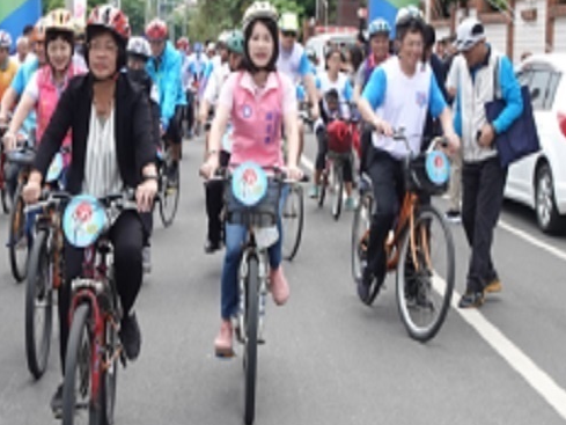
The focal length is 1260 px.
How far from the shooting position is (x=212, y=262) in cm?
1036

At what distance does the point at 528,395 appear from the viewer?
6555 mm

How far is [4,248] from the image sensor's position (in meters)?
10.7

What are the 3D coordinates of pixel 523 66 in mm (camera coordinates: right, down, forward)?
(2462, -1511, 13275)

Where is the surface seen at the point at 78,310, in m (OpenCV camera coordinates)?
(-0.77, 0.37, 4.74)

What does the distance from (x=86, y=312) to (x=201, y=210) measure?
9.39m

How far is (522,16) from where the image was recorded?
24744mm

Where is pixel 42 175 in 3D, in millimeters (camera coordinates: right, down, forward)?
(-1028, -155, 5335)

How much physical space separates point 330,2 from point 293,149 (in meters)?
50.1

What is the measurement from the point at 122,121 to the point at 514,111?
3.78 meters

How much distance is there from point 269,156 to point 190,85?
55.7 feet

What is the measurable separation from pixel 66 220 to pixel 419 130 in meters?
3.65

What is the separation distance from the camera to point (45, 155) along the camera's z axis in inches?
213

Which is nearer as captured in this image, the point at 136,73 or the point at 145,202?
the point at 145,202

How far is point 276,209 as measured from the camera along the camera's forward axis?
631 cm

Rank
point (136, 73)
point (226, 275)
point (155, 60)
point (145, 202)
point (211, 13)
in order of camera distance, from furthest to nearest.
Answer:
point (211, 13)
point (155, 60)
point (136, 73)
point (226, 275)
point (145, 202)

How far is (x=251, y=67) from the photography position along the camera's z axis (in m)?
6.86

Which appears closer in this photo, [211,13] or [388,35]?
[388,35]

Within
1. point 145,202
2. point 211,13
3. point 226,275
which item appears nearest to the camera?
point 145,202

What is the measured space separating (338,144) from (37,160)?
650cm

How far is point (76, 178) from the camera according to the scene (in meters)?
5.62

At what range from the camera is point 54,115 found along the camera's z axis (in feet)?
18.3

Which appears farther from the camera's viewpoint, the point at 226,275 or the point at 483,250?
the point at 483,250
